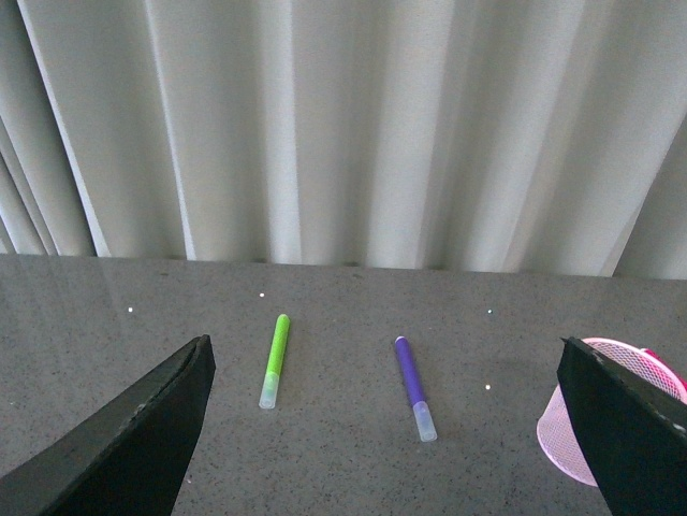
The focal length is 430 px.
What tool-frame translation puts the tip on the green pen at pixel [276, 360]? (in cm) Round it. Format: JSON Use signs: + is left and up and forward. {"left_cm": 8, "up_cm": -26, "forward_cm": 28}
